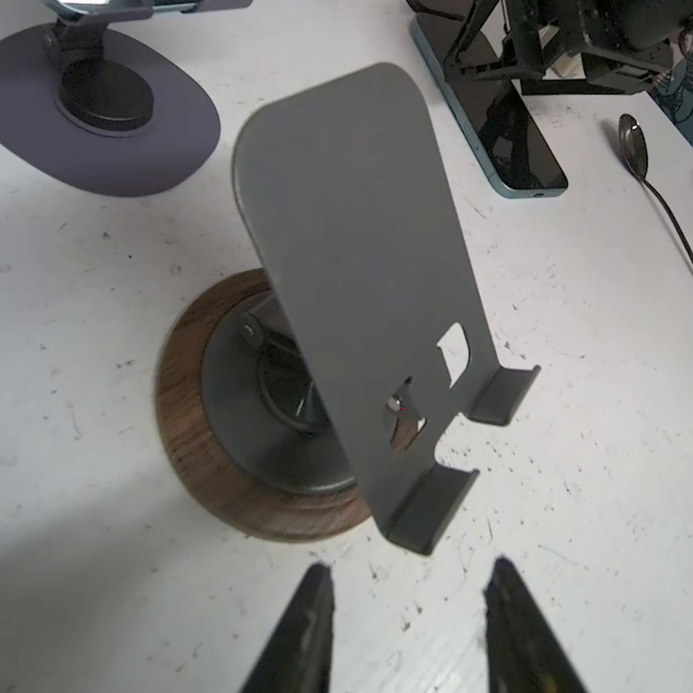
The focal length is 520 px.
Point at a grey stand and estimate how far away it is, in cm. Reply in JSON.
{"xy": [336, 164], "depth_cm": 11.5}
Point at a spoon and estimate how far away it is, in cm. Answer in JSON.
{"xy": [628, 132], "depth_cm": 43.8}
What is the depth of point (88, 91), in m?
0.199
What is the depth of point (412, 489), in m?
0.136
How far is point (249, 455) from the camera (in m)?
0.161
